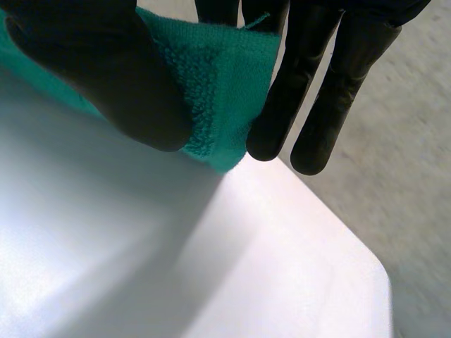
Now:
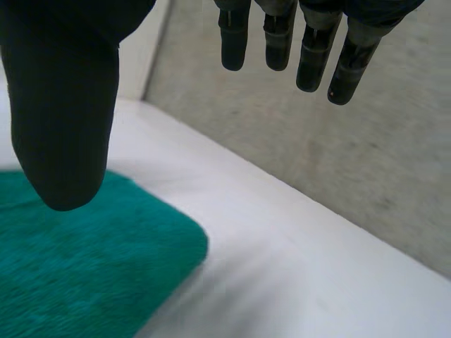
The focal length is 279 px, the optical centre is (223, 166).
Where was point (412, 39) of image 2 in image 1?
out of view
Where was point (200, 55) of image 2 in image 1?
out of view
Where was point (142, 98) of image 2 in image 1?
out of view
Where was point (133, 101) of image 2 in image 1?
out of view
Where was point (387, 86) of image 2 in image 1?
out of view
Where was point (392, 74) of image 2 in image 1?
out of view
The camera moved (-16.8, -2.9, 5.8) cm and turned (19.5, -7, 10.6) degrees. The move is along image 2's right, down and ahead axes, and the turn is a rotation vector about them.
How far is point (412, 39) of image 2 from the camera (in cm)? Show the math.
In image 1: out of view, so can't triangulate
Depth ≈ 52.6 cm
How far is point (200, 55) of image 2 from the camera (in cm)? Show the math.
In image 1: out of view, so can't triangulate
Depth ≈ 81.0 cm
